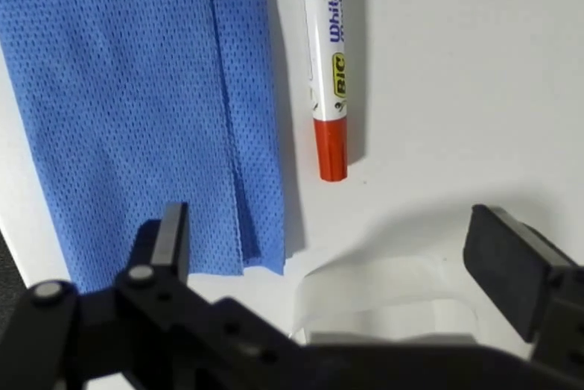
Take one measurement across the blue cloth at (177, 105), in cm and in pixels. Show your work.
True span ≈ 13.1 cm
Edge pixels: (23, 121), (271, 96)
Span in pixels = √((271 - 23)² + (121 - 96)²) = 249 px
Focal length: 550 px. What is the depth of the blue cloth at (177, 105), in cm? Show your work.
Distance from the camera = focal length · true span / span in pixels = 550 · 13.1 / 249 = 28.9 cm
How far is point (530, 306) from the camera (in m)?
0.135
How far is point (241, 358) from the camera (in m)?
0.087
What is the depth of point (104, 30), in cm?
26.7
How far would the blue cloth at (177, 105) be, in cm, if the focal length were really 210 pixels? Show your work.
Distance from the camera = focal length · true span / span in pixels = 210 · 13.1 / 249 = 11.0 cm
